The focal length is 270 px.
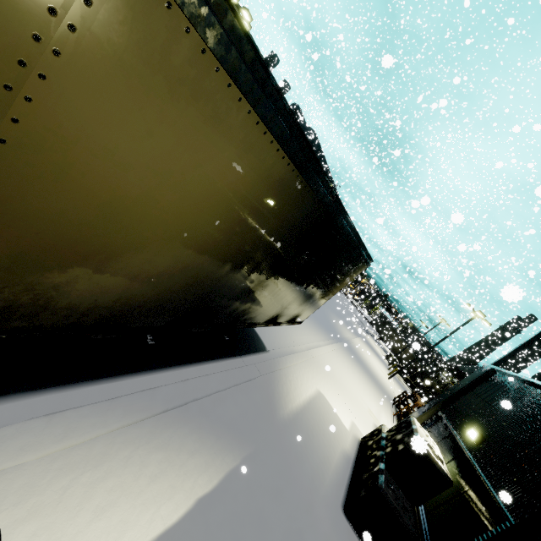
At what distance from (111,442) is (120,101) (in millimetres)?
3301

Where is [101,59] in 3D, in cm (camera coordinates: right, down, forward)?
(-77, -97, 124)

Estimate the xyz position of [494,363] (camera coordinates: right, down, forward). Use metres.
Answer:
(8.97, 3.75, 10.85)

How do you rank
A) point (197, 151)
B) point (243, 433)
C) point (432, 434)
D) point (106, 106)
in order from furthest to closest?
point (432, 434)
point (243, 433)
point (197, 151)
point (106, 106)

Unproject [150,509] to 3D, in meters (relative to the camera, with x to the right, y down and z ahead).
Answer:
(-1.24, 2.47, 2.80)

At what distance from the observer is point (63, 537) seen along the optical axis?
2.19 meters

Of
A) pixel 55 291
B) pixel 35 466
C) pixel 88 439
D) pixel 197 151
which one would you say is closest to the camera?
pixel 197 151

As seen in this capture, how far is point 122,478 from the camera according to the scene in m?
2.78

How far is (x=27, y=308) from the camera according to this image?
2.06 metres

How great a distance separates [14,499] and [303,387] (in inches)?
277

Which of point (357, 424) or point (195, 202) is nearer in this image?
point (195, 202)

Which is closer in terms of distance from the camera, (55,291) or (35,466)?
(55,291)

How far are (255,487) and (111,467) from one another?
2.28 meters

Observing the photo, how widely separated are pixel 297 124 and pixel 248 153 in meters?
0.48

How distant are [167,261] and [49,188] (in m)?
1.15

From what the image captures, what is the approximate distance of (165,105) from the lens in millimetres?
1537

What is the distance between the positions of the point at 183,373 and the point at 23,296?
3350 millimetres

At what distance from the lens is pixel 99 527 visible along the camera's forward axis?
2.40 metres

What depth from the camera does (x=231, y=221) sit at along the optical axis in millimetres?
2656

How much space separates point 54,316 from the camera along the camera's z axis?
228 cm

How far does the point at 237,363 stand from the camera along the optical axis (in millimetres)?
6586

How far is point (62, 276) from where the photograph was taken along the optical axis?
6.62 ft

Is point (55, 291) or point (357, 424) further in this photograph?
point (357, 424)
